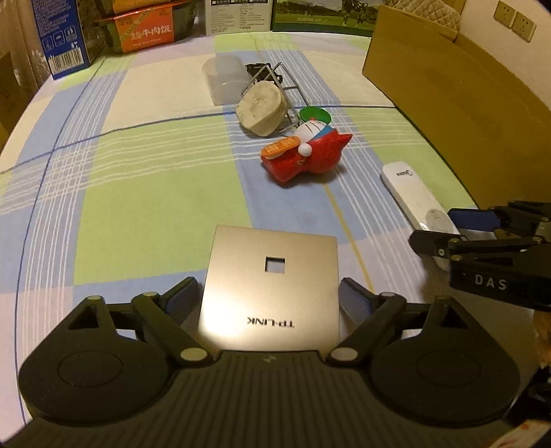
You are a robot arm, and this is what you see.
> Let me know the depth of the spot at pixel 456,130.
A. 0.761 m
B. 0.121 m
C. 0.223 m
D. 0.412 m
C
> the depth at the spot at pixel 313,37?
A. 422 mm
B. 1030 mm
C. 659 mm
A
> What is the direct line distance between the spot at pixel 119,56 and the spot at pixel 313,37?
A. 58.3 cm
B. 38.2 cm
B
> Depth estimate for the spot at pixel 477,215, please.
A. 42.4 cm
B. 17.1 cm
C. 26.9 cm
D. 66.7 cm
B
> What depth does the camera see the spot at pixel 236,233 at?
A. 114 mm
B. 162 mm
B
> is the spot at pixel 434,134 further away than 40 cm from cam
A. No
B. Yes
A
